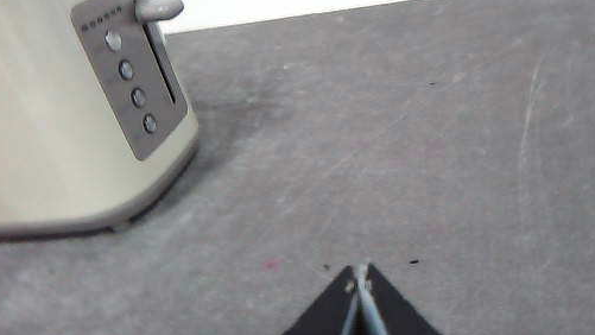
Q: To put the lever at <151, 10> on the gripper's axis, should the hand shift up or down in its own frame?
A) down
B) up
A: B
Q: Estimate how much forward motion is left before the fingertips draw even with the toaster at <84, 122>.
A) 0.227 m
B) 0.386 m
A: A
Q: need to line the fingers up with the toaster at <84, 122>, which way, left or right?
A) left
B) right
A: A
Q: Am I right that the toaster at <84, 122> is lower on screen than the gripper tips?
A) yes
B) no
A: B
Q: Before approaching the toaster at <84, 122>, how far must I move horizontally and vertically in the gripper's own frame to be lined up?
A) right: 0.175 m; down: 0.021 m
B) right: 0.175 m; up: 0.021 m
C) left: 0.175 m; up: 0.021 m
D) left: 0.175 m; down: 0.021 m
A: D
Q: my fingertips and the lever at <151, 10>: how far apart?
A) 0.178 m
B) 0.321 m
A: B
